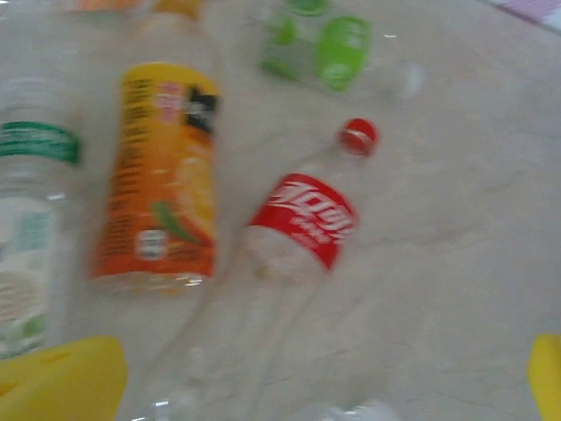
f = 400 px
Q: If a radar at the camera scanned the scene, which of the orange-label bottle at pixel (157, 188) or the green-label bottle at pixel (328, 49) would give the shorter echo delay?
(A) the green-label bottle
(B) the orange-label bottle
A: (B) the orange-label bottle
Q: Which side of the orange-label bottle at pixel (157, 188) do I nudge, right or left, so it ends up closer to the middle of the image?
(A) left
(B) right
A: (A) left
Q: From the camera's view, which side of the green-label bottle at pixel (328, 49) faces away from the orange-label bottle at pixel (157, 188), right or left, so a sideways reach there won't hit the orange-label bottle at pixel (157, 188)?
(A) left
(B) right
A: (B) right
